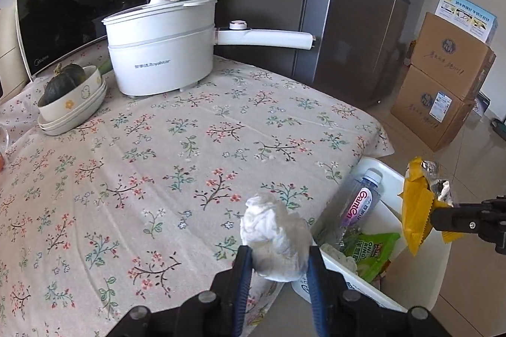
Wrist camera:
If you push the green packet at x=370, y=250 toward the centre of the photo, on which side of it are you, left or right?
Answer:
Right.
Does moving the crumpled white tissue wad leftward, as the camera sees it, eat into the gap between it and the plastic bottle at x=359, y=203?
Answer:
No.
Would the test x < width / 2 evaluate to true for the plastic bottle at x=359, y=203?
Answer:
No.
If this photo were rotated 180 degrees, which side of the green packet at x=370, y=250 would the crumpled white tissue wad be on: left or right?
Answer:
Right.
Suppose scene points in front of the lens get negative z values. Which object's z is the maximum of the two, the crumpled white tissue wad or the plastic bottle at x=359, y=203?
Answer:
The crumpled white tissue wad.
